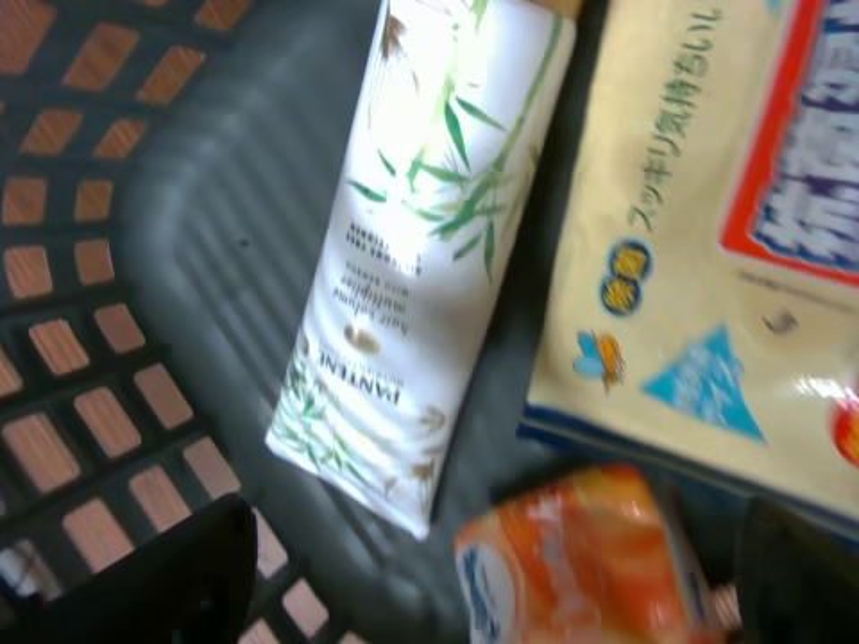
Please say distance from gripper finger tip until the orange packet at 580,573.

93 millimetres.

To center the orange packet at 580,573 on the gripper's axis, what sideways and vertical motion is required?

28 millimetres right, 72 millimetres down.

